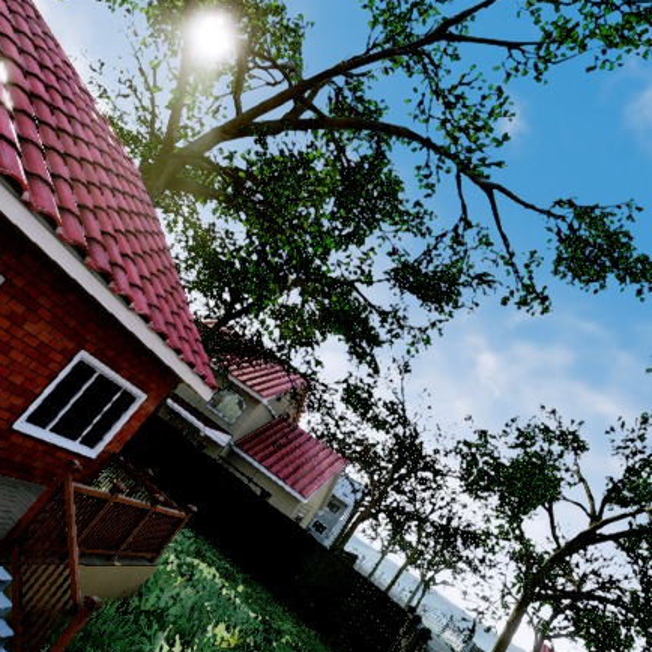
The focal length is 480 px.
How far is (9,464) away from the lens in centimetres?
665

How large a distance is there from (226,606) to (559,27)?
674 inches

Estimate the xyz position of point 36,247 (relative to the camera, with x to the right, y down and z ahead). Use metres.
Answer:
(-3.09, -0.81, 5.20)

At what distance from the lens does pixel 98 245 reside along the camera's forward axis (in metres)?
5.90

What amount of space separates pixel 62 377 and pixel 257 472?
2079 centimetres

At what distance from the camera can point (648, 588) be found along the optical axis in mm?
15855

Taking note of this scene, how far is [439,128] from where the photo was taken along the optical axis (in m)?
17.4

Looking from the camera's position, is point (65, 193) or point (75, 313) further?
point (75, 313)

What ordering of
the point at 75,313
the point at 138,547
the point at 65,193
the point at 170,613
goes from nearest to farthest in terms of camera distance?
the point at 65,193, the point at 75,313, the point at 138,547, the point at 170,613

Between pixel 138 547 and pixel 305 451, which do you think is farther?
pixel 305 451

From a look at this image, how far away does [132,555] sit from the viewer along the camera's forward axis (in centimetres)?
685

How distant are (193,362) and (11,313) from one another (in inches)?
114

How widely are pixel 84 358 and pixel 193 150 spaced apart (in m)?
14.2

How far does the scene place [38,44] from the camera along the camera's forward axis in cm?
778

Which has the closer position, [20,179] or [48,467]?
[20,179]

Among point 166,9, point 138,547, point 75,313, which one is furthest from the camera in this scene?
point 166,9

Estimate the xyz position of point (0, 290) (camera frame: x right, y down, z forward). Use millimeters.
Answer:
(-3701, -371, 5462)

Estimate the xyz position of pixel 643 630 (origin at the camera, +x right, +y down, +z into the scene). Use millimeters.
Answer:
(11259, 10826, 16120)

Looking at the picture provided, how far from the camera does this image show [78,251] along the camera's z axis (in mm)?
5489

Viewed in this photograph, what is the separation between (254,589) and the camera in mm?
13788

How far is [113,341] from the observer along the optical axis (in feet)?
23.9

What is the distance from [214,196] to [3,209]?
1618cm

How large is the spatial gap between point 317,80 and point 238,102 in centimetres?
347
